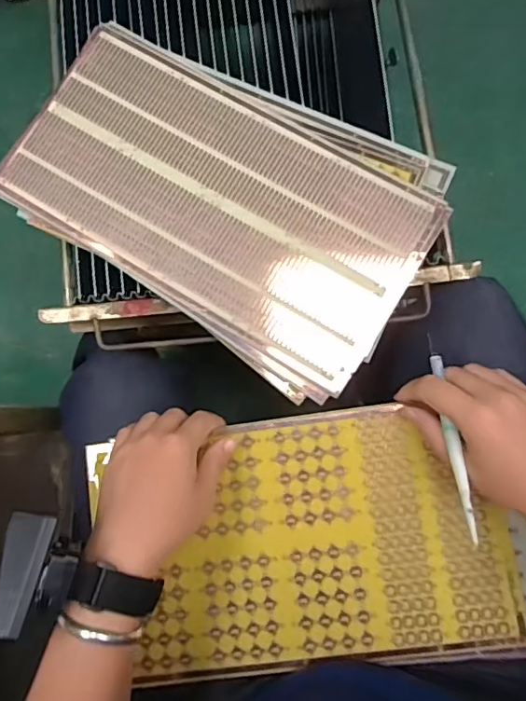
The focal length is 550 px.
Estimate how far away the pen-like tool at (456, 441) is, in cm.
39.7
